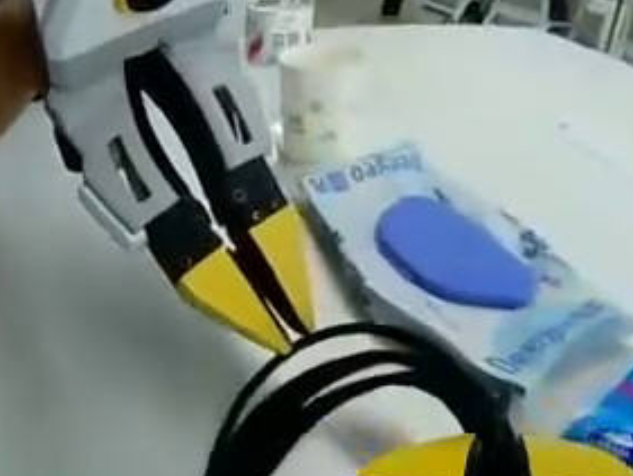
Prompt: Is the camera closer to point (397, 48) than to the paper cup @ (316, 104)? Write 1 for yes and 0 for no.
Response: 0

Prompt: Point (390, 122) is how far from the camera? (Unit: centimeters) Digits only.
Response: 45.6

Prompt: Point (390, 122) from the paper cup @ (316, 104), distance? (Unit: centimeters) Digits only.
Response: 13.8

